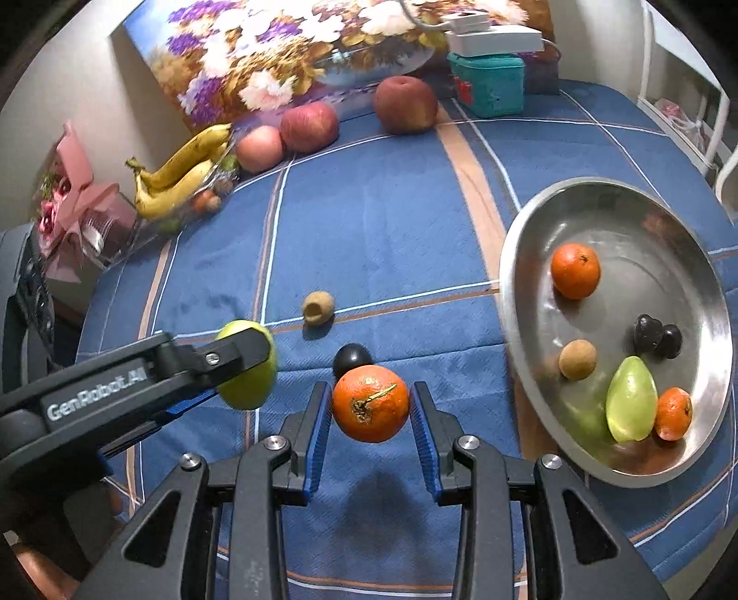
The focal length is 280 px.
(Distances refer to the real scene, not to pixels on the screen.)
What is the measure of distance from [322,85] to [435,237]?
11.58 inches

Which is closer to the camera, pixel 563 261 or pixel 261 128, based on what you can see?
pixel 563 261

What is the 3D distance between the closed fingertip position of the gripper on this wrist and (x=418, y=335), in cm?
7.4

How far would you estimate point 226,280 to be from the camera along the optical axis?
27.3 cm

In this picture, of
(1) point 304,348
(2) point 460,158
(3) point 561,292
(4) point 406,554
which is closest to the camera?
(4) point 406,554

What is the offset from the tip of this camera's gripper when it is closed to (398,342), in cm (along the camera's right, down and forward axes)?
(2.0, -1.9, 6.4)

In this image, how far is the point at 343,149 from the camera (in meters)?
0.301

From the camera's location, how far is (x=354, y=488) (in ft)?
0.532

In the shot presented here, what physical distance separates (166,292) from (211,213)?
5.01 inches

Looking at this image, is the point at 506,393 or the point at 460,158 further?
the point at 460,158

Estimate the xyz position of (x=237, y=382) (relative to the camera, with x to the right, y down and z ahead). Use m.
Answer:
(-0.065, 0.032, 0.128)

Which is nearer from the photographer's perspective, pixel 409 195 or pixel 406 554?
pixel 406 554

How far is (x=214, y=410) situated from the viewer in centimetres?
21.7

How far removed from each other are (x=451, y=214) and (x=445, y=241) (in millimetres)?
28

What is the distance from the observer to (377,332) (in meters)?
0.201

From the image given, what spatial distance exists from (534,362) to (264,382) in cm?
15.2

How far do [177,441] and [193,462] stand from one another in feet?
0.740

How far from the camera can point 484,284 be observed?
18.9 centimetres

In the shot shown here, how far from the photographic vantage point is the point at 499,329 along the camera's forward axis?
174 mm

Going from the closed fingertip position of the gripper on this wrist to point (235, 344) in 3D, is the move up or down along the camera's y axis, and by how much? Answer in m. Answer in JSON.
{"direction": "up", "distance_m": 0.024}

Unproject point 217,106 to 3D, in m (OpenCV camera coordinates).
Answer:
(-0.228, -0.320, 0.295)

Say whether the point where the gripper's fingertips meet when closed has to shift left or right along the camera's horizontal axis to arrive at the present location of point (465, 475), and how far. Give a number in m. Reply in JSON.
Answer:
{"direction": "right", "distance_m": 0.027}

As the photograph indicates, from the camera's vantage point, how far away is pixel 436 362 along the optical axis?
18.0 centimetres

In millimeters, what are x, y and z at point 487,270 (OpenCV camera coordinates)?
(87, -34, 192)

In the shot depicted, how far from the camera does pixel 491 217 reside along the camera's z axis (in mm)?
205

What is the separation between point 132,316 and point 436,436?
0.462 meters

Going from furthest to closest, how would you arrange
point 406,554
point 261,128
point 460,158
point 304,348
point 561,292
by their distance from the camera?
point 261,128 → point 460,158 → point 304,348 → point 561,292 → point 406,554
